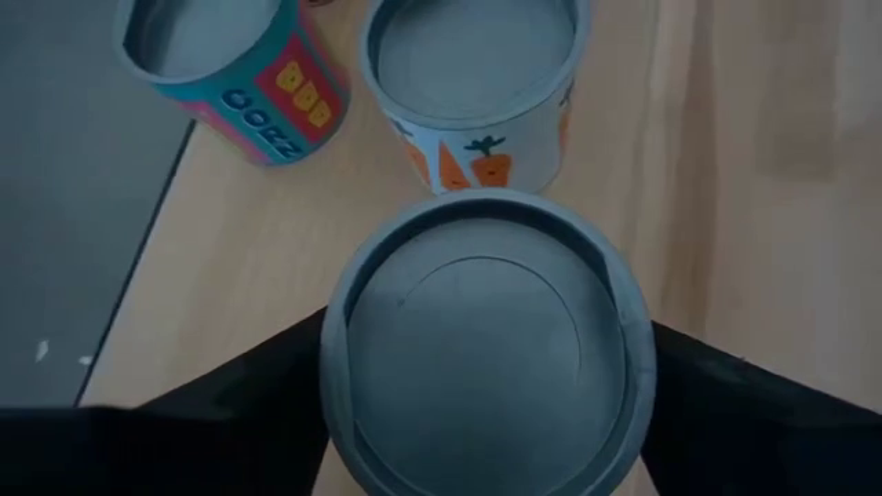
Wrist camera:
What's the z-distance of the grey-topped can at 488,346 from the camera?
Around 8.7 cm
